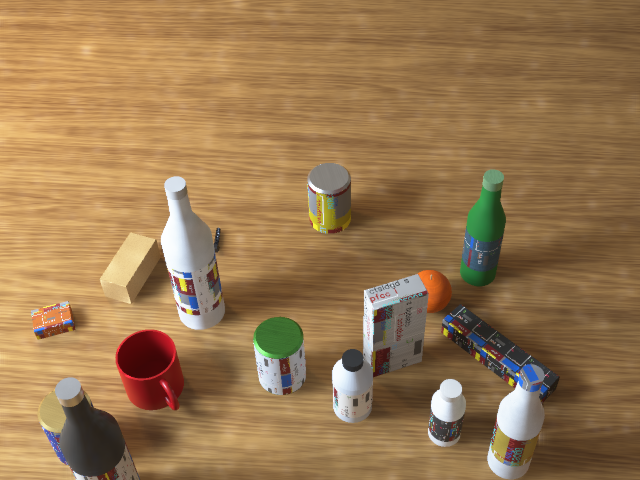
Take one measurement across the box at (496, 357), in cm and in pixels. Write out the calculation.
Physical span ≈ 5.4 cm
Endpoints: (489, 368), (509, 340)
Span in pixels = √((509 - 489)² + (368 - 340)²) = 34 px
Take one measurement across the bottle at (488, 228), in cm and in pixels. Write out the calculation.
Physical span ≈ 5.7 cm
Endpoints: (467, 224), (503, 231)
Span in pixels = √((503 - 467)² + (231 - 224)²) = 37 px
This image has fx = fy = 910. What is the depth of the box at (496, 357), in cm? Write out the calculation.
Depth = focal length · physical span / span in pixels = 910 · 5.4 / 34 = 144.5 cm
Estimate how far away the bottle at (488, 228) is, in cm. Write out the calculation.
Depth = focal length · physical span / span in pixels = 910 · 5.7 / 37 = 140.2 cm
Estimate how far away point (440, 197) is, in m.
1.656
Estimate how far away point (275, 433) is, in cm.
135.6
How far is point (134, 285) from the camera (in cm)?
151.1
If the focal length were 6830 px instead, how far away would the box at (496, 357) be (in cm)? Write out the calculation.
Depth = focal length · physical span / span in pixels = 6830 · 5.4 / 34 = 1084.8 cm
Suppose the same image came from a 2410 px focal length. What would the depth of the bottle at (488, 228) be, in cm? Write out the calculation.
Depth = focal length · physical span / span in pixels = 2410 · 5.7 / 37 = 371.3 cm
